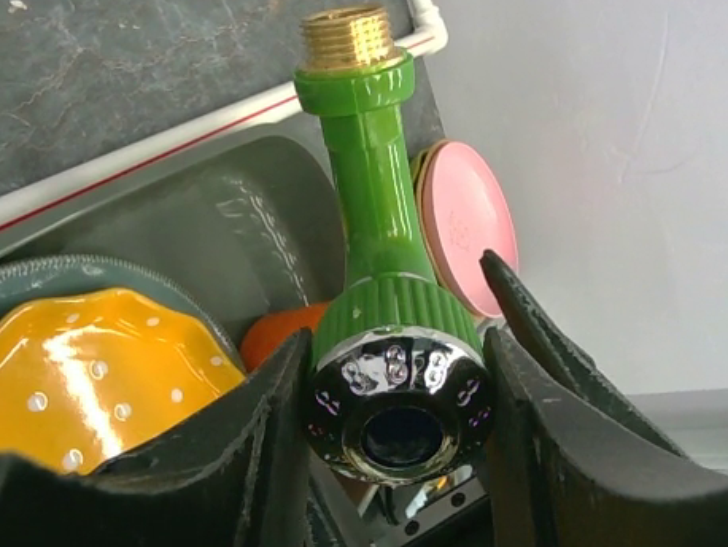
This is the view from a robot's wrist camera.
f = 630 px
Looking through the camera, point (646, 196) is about 72.2 centimeters away.
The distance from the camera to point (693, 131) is 67.4 centimeters.
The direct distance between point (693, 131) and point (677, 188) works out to 6.7 centimeters.
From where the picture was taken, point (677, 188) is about 70.1 centimeters away.
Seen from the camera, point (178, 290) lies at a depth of 37.6 centimeters.
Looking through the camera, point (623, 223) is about 74.4 centimeters away.
